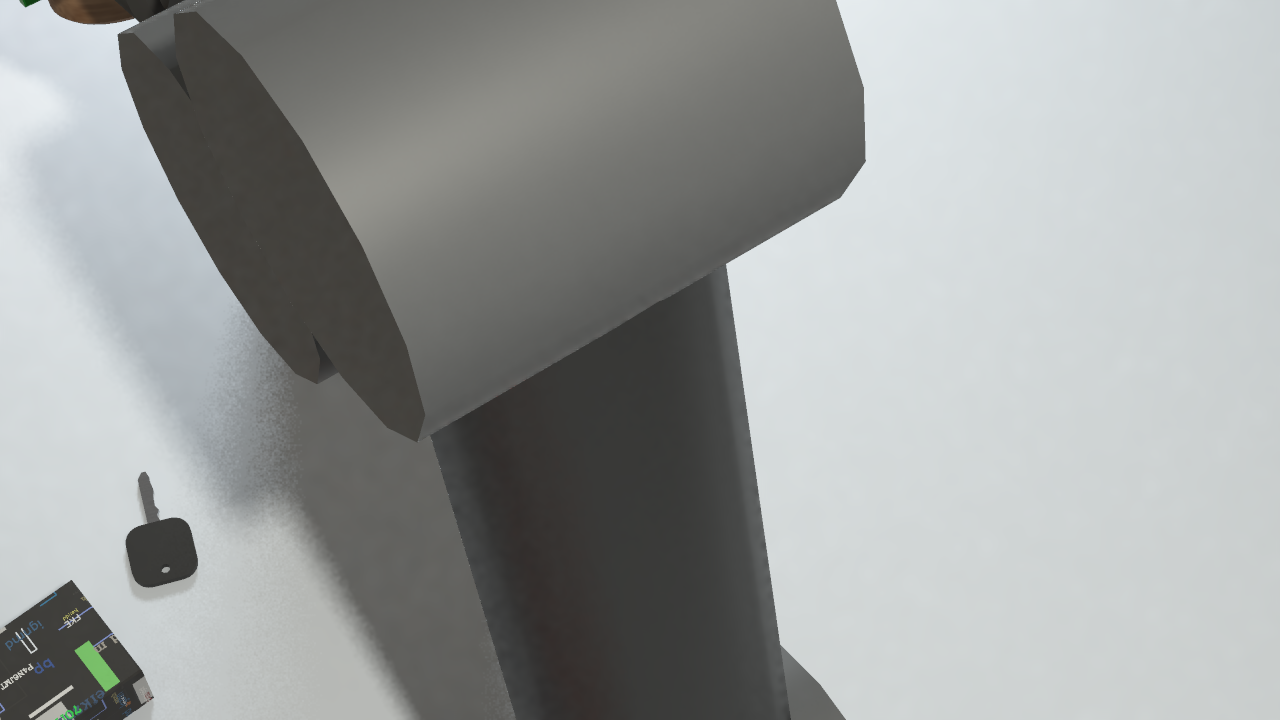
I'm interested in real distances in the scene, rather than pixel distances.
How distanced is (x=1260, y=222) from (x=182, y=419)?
1.615 ft

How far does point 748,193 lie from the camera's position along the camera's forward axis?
0.532 metres

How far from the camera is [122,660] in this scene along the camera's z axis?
3.156 ft

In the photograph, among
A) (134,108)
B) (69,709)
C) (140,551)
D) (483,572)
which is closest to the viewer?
(483,572)

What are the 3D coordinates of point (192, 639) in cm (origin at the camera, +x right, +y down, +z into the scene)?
(-18.4, 11.5, 100.2)

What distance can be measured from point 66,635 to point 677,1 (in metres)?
0.546

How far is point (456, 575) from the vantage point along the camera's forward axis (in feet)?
3.341

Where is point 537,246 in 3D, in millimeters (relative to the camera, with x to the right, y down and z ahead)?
(-21, -24, 506)

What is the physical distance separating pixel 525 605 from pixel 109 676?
369 mm

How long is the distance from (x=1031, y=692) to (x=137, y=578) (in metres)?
0.373

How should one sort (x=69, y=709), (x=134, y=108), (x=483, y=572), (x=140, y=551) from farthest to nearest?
(x=134, y=108) > (x=140, y=551) > (x=69, y=709) > (x=483, y=572)

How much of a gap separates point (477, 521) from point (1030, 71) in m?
0.594

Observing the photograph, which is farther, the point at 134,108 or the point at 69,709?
the point at 134,108

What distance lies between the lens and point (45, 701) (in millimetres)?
953

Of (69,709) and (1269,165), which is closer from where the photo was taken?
(69,709)

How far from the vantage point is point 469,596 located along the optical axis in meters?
1.014

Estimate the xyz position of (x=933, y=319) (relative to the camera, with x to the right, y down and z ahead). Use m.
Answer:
(0.131, -0.018, 1.081)

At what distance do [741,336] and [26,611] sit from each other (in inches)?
12.88

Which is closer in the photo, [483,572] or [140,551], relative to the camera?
[483,572]

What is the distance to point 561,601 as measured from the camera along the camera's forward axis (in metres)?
0.633

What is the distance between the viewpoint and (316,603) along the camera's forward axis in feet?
3.316

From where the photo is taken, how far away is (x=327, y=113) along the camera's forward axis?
0.489 meters

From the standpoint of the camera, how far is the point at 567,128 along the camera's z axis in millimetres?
501
